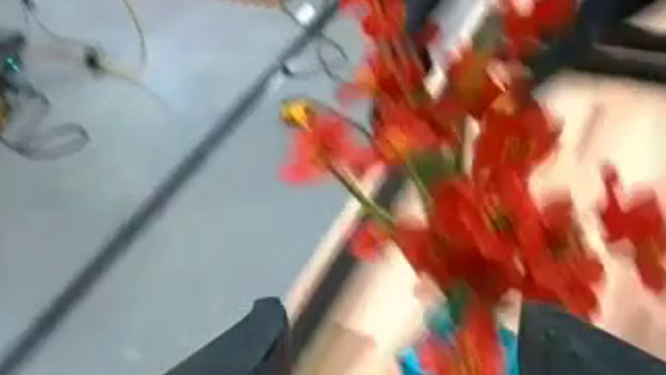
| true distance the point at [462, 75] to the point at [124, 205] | 1.89 m |
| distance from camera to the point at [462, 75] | 0.26 m |
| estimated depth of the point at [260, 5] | 2.70 m |
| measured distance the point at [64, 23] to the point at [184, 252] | 1.57 m |
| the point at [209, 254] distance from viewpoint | 1.81 m |
